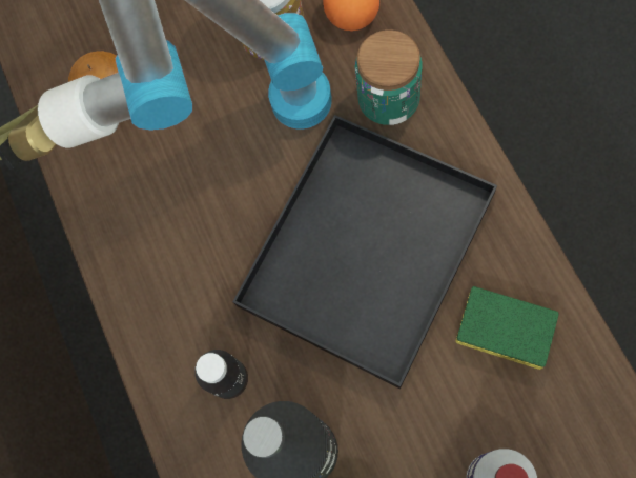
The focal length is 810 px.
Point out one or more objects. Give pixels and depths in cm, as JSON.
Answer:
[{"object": "bottle", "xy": [221, 374], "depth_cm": 84.3}, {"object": "jar", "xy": [388, 77], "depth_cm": 91.3}, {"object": "tray", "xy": [366, 250], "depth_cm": 96.3}]

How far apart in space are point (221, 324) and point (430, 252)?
0.863 feet

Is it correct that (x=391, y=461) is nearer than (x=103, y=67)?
Yes

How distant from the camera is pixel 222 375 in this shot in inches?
33.27

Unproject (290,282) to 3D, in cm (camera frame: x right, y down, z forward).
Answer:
(-3.3, 5.2, 96.0)

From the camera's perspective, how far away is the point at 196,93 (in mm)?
1049

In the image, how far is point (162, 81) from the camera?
2.412 feet

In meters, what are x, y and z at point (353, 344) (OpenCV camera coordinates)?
(0.041, 0.122, 0.932)

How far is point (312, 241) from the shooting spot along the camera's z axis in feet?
3.191

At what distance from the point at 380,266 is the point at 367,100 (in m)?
0.199

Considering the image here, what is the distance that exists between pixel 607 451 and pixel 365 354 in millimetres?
283

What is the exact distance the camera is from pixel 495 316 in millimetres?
905

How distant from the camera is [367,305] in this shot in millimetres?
944

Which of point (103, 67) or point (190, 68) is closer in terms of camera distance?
point (103, 67)

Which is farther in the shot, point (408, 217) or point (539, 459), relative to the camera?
point (408, 217)

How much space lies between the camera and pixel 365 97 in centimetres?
95.9

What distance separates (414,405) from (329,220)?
9.49 inches

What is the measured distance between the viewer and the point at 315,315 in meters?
0.946
